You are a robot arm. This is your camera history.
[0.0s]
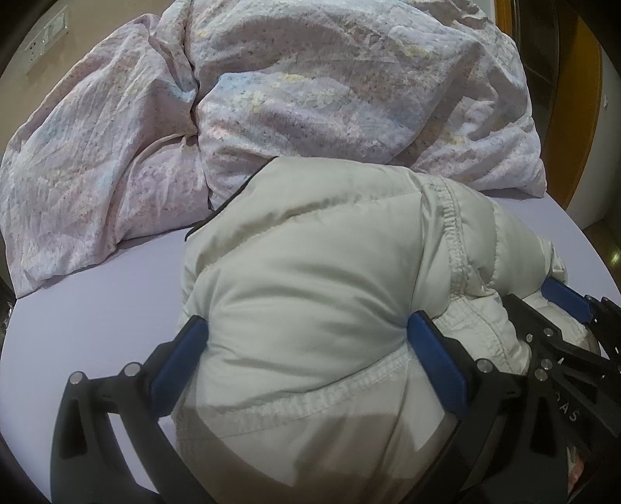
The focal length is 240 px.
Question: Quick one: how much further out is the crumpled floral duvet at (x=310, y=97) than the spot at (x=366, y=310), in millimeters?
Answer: 117

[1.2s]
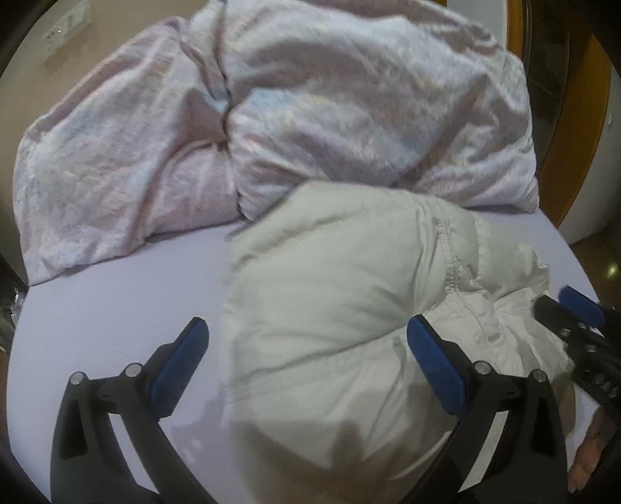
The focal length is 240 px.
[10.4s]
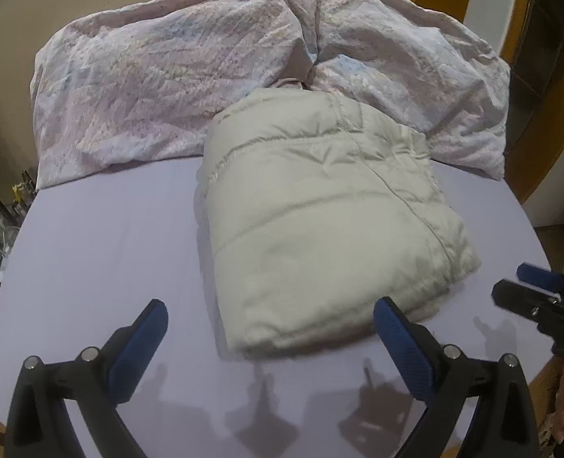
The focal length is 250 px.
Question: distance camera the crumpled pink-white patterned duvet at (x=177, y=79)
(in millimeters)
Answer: 313

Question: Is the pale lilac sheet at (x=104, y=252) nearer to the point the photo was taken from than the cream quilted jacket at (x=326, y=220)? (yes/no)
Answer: no

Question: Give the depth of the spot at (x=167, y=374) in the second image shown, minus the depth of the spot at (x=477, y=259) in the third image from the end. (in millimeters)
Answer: -43

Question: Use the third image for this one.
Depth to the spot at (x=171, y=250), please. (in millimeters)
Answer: 284

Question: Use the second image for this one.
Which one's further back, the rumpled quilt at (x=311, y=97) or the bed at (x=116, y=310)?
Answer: rumpled quilt

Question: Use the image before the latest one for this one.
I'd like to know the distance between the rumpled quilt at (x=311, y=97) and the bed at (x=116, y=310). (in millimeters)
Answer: 347

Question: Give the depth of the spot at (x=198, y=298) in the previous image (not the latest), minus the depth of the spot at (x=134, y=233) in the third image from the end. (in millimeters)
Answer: -36

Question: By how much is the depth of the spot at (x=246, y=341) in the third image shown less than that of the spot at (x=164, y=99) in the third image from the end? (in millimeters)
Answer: 28

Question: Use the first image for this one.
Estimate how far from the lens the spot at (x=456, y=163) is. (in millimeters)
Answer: 249

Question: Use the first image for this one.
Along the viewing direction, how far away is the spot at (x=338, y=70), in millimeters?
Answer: 202

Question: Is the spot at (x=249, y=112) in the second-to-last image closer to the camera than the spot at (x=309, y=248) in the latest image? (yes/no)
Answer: no

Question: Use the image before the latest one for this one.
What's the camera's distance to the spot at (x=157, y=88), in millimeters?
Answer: 213

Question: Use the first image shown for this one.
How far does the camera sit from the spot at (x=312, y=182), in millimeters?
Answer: 113

